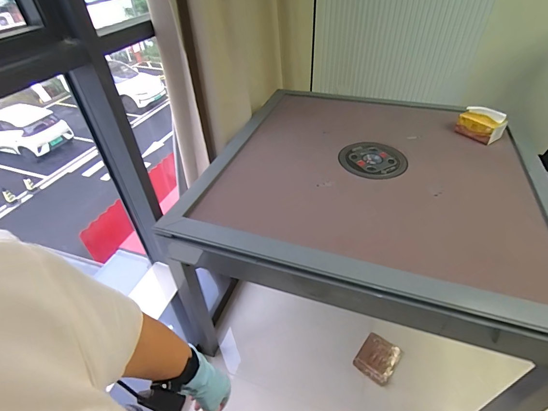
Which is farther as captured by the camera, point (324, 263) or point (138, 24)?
point (138, 24)

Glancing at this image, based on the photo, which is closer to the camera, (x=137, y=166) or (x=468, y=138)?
(x=468, y=138)

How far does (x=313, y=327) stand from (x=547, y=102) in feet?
6.53

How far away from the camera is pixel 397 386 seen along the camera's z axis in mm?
1237

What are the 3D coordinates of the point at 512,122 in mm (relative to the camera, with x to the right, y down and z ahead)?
(1543, -538, 2006)

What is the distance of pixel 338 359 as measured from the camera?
1351 millimetres

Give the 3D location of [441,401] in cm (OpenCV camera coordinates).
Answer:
(61.9, 72.3, 114.8)

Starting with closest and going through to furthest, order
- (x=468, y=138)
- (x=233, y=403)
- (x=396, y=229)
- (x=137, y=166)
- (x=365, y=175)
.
(x=396, y=229) < (x=365, y=175) < (x=468, y=138) < (x=233, y=403) < (x=137, y=166)

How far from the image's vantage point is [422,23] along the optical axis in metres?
2.22

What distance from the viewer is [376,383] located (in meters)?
1.27

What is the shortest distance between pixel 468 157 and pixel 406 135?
9.47 inches

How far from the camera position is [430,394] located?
1.16 meters

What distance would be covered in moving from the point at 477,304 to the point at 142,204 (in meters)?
1.52

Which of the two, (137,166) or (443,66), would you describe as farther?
(443,66)

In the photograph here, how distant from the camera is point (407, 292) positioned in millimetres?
684

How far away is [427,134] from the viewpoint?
1.23m

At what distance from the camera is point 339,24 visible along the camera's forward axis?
2208 mm

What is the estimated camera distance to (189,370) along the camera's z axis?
48.7 cm

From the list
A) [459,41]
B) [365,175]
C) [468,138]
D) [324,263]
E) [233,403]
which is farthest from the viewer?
[459,41]

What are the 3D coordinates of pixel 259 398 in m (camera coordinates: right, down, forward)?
(-0.061, 0.830, 1.338)

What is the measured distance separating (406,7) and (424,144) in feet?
5.19

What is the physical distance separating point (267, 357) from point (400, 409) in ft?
1.85

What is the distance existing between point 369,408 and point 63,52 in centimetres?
161.5
